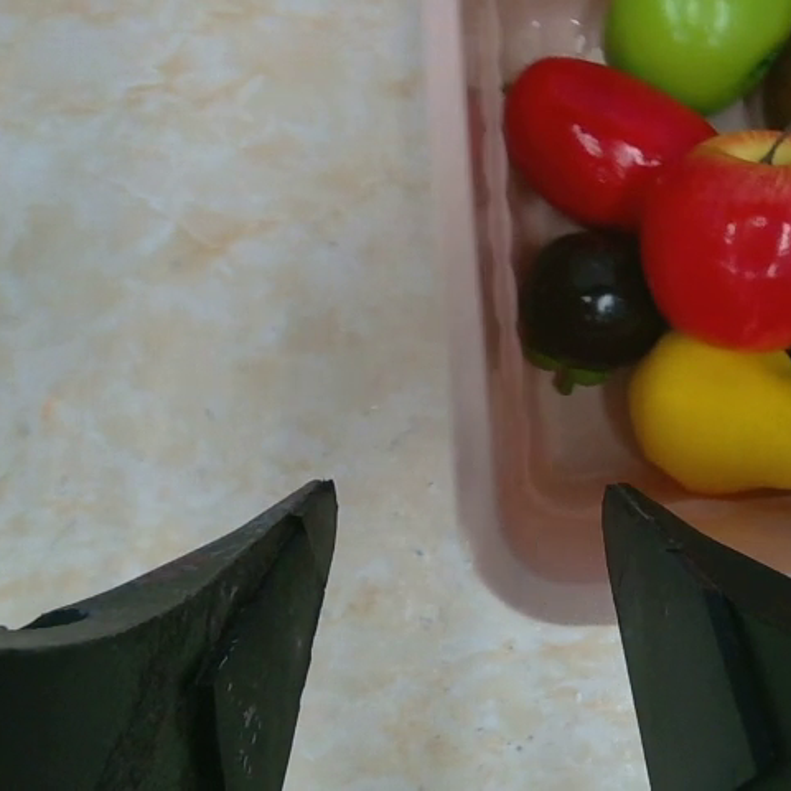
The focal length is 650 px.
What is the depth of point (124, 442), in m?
0.341
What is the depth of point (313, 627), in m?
0.131
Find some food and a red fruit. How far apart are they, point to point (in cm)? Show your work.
Food: at (704, 50), depth ≈ 25.3 cm
Red fruit: at (758, 251), depth ≈ 20.7 cm
Difference across the image ≈ 9.0 cm
Depth difference = 25.3 − 20.7 = 4.6 cm
Total distance = √(difference across the image² + depth difference²) = √(9.0² + 4.6²) = 10.1 cm
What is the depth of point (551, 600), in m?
0.180
